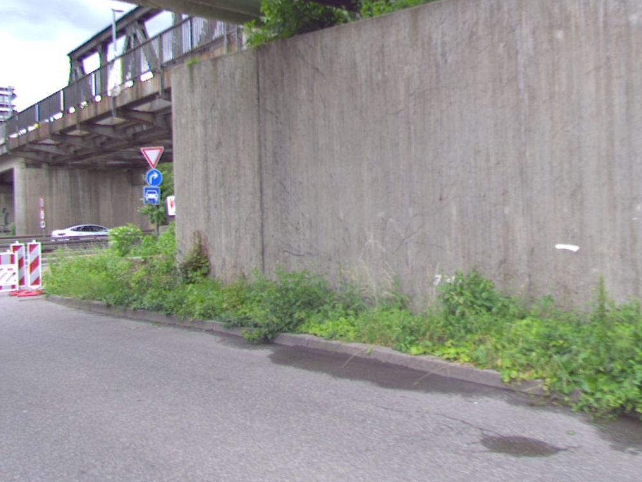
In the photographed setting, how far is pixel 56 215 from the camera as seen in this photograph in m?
45.7

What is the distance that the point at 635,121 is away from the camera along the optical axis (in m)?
5.70

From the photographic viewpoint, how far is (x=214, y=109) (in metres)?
11.4

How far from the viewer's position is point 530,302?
651 cm

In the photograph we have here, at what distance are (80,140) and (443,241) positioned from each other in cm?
3262

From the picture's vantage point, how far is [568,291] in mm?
6386

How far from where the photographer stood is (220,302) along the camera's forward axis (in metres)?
9.46

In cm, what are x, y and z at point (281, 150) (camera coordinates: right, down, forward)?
(-59, -135, 1001)

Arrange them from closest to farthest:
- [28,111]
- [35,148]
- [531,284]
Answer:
[531,284], [28,111], [35,148]

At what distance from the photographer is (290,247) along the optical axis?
9.93 m

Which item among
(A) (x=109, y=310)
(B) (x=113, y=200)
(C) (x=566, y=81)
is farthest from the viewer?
(B) (x=113, y=200)

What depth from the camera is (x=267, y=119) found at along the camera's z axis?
10.2 m

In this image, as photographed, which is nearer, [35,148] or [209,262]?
[209,262]

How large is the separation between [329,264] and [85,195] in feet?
134

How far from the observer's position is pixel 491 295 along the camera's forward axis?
680 cm

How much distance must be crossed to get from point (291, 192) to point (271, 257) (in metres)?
1.11

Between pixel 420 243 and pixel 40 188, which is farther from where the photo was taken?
pixel 40 188

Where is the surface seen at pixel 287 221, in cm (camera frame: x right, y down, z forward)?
(-48, -29, 997)

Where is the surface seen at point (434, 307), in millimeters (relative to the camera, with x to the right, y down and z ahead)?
(1385, 784, 7762)

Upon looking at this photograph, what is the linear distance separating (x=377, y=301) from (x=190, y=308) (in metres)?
2.79

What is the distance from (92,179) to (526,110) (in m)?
44.3

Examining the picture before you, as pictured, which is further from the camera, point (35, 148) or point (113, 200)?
point (113, 200)

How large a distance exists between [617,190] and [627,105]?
2.61ft
